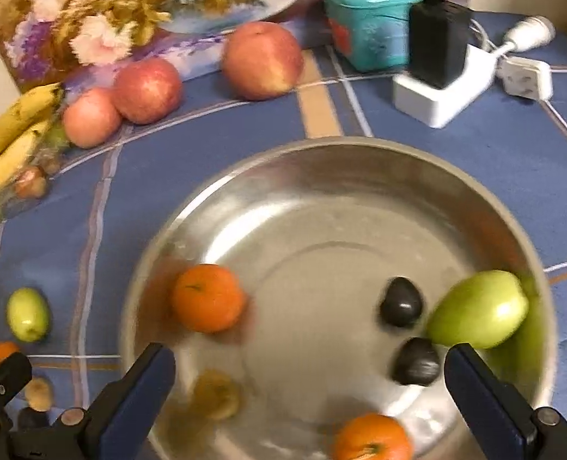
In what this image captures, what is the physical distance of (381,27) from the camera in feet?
0.832

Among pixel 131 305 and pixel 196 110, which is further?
pixel 196 110

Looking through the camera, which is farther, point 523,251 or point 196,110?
point 196,110

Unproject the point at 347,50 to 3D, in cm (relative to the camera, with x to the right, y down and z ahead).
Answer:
(6.0, -18.0, 29.4)

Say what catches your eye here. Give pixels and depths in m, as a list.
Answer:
- white power strip [428, 103]: 0.230 m
- green fruit [479, 310]: 0.133 m
- teal box [371, 19]: 0.247 m
- steel bowl [336, 184]: 0.217 m

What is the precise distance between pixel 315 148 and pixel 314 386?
0.144m

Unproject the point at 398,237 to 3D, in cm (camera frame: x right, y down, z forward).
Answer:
(7.1, 0.4, 19.7)

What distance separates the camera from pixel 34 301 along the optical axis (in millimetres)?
211

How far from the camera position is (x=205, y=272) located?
0.180 metres

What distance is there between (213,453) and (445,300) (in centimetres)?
14.5

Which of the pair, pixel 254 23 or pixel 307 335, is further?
pixel 254 23

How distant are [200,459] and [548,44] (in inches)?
22.44

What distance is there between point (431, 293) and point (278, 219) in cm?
10.8

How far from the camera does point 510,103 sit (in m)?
0.243

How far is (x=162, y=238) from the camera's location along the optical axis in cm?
19.8

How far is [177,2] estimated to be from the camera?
0.291 metres

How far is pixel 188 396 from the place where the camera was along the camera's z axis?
0.551 feet

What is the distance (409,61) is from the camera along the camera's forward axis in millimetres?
226
